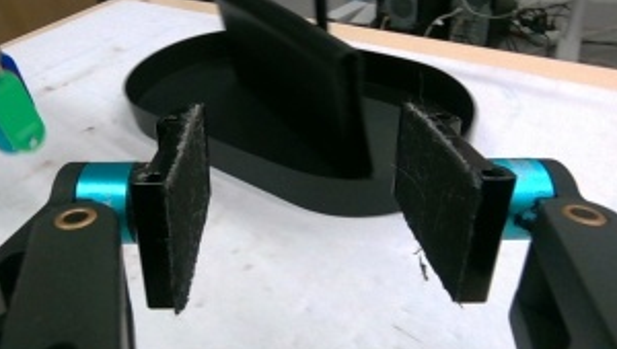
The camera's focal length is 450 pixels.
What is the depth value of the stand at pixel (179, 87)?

16.5 inches

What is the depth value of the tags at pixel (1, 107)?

8.6 inches

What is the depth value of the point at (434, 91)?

13.7 inches

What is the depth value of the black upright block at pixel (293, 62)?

11.2 inches

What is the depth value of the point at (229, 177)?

12.2 inches

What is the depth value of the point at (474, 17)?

64.7 inches

